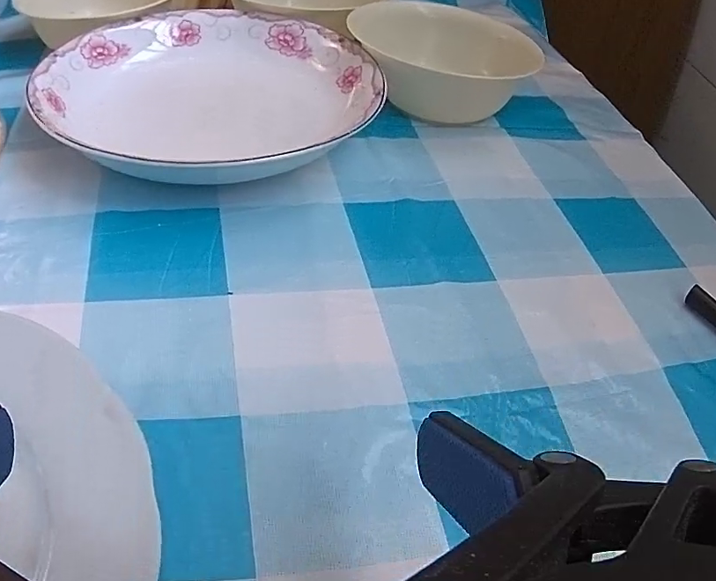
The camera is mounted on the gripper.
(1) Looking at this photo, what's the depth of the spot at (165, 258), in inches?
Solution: 10.1 inches
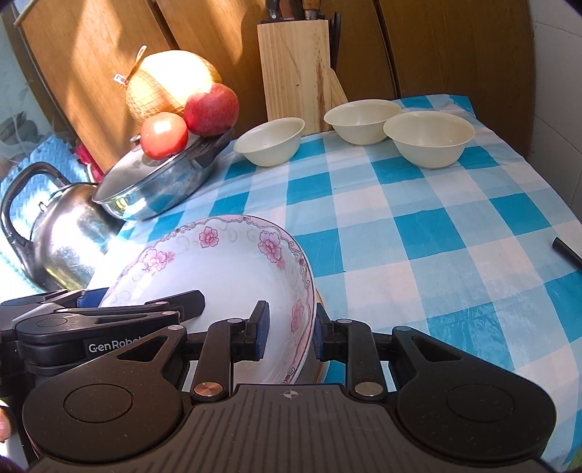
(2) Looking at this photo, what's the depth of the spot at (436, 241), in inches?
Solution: 8.4 inches
